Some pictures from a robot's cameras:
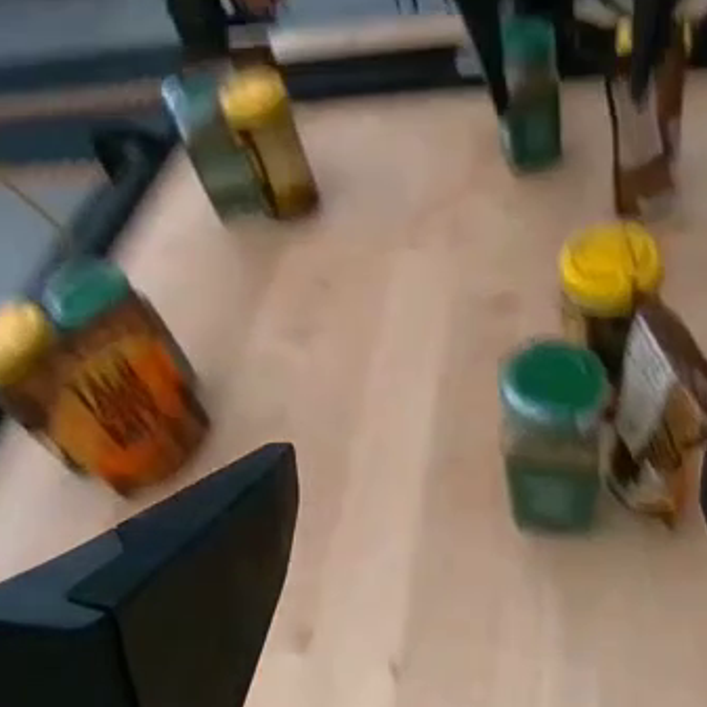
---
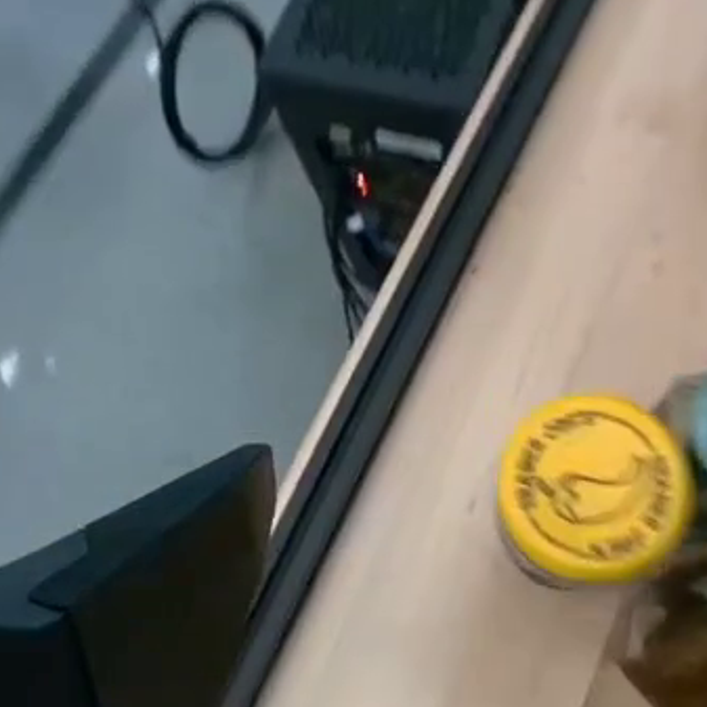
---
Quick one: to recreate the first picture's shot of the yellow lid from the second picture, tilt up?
No.
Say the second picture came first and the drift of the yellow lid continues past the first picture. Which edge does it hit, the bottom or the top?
The top.
